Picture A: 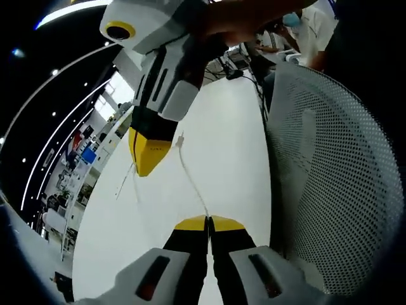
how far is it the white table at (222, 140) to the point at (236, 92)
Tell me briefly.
Just about 27.2 cm.
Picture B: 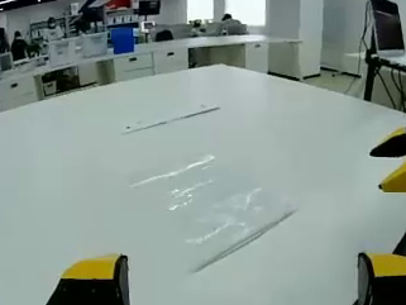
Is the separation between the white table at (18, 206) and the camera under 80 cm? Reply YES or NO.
YES.
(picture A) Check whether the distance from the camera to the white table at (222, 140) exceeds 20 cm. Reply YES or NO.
YES.
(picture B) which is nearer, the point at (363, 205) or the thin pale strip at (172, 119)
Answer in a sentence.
The closer one is the point at (363, 205).
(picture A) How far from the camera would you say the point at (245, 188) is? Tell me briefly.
Maybe 23.8 cm.
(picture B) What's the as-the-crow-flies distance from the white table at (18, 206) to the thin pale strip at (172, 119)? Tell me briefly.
roughly 44.3 cm
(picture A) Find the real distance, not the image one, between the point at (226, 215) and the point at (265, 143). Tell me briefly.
~17.3 cm
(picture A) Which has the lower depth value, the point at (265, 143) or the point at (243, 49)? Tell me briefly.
The point at (265, 143), it seems.
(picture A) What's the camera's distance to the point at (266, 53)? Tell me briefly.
Approximately 119.5 cm.
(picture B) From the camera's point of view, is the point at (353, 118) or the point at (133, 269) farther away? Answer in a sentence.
It would be the point at (353, 118).
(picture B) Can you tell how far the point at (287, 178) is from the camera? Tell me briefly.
42.8 cm, roughly.
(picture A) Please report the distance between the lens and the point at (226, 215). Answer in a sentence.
It's about 22.2 cm away.
